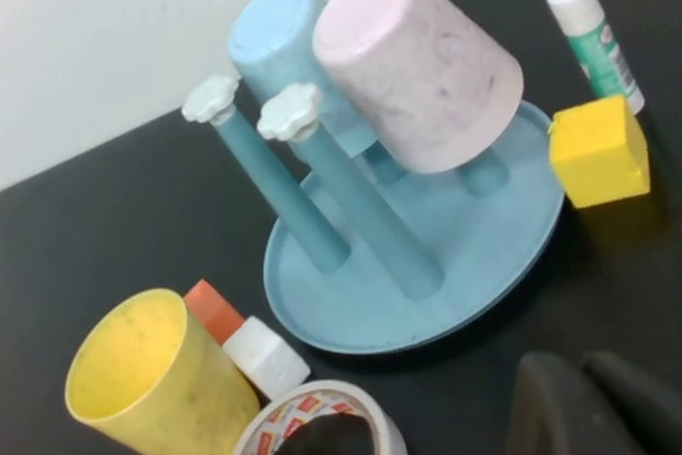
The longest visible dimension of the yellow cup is 89 mm.
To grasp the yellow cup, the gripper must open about 63 mm.
